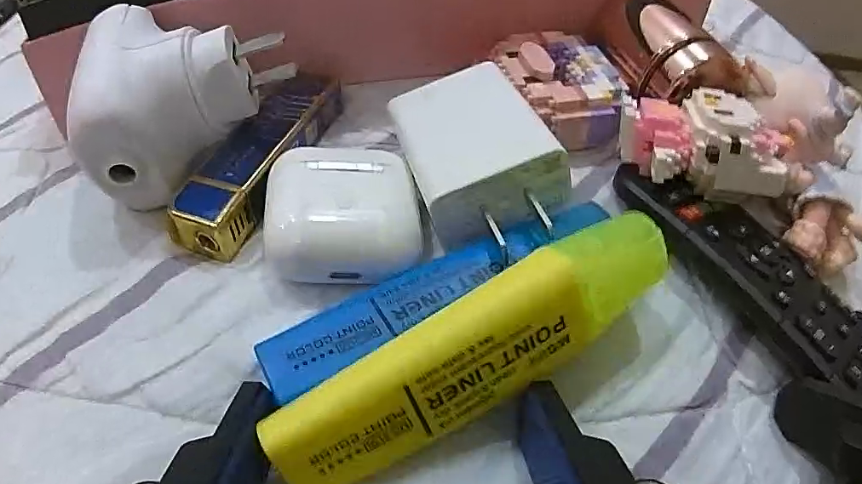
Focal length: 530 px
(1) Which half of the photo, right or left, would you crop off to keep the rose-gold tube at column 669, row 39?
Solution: left
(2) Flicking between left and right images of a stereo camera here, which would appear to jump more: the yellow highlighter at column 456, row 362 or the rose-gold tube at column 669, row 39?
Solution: the yellow highlighter
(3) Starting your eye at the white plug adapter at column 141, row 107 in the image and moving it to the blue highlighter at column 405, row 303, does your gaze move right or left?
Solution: right
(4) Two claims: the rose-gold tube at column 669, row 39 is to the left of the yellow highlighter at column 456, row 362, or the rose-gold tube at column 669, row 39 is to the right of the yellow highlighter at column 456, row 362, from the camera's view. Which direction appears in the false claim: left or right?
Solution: left
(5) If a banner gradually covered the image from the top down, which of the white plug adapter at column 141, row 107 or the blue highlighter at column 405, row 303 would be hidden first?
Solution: the white plug adapter
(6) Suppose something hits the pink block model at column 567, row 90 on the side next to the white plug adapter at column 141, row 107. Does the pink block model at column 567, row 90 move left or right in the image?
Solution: right
